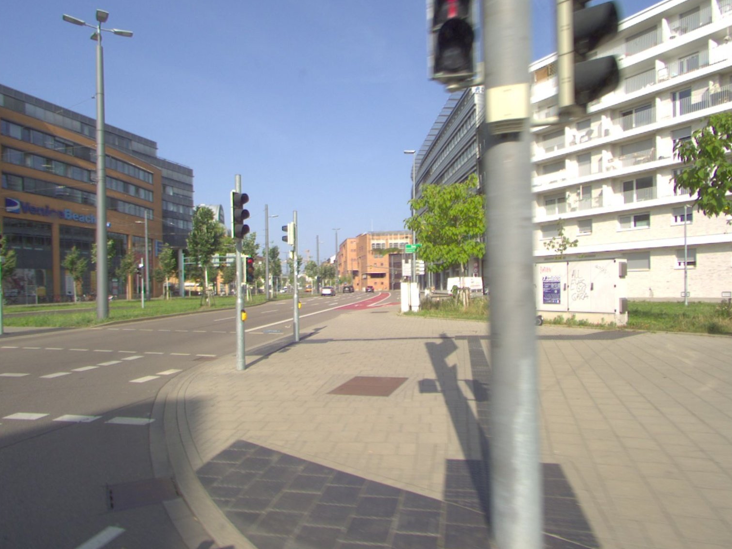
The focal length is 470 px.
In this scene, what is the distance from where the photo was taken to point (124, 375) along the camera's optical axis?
26.6ft

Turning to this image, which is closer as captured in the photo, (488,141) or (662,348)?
(488,141)

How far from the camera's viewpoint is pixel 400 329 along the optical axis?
48.6ft

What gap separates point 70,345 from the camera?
39.3ft

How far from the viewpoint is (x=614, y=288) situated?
13368 mm

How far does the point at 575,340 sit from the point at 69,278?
71.6 meters

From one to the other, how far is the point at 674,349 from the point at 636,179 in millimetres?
34715

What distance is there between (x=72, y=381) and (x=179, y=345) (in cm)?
464

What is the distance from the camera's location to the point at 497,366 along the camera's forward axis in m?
8.16

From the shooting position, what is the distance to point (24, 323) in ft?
58.4

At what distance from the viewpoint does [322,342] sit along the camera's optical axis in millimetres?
12306

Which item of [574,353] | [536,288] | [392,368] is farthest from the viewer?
[574,353]

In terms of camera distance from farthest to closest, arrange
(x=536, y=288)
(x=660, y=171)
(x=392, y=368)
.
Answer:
(x=660, y=171)
(x=392, y=368)
(x=536, y=288)

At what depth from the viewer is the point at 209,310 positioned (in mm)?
26710

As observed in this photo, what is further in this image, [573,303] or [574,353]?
[573,303]

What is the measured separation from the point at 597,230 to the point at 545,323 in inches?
1680

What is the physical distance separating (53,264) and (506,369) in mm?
70953

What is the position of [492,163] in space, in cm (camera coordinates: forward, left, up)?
(269, -70, 59)

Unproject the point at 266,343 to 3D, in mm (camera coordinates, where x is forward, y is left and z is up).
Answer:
(12734, 2709, -1804)

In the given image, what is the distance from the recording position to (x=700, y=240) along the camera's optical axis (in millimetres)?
34702

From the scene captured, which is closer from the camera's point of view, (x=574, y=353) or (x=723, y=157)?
(x=574, y=353)

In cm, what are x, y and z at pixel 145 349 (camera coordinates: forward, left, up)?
(1132, 539, -178)

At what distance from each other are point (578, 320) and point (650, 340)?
133 inches
